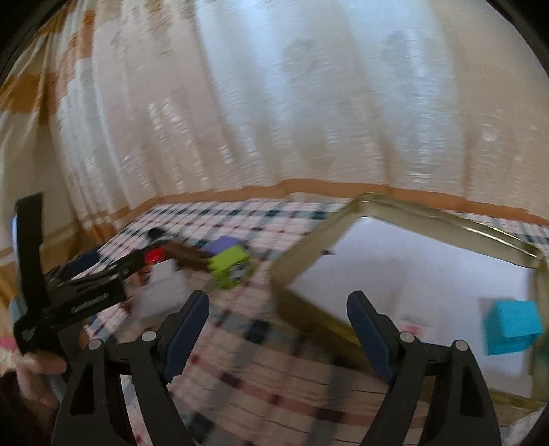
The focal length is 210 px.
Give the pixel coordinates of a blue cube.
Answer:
[513,326]

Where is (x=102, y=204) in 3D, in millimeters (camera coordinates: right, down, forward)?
(-795, -143, 706)

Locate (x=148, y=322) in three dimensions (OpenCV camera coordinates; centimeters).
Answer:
(-14.8, 9.9, 19.5)

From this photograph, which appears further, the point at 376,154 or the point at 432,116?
the point at 376,154

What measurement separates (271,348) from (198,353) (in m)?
0.071

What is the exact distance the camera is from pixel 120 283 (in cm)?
12.1

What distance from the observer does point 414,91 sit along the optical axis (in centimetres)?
20.2

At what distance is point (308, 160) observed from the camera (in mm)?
367

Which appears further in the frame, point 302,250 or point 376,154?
point 376,154

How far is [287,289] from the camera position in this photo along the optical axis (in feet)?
0.505

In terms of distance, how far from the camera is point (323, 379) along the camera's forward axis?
0.134 meters

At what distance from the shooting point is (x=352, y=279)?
8.22 inches

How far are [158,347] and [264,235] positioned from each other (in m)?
0.263

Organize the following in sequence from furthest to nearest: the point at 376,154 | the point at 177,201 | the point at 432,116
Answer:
the point at 177,201 > the point at 376,154 > the point at 432,116

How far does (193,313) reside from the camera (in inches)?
3.46

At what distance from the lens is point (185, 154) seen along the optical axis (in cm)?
44.4

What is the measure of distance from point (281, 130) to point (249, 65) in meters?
0.146

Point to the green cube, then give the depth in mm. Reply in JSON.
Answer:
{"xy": [230, 266], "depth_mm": 228}

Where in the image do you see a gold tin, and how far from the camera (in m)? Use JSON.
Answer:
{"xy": [305, 254], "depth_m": 0.221}

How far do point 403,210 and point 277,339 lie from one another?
0.736ft
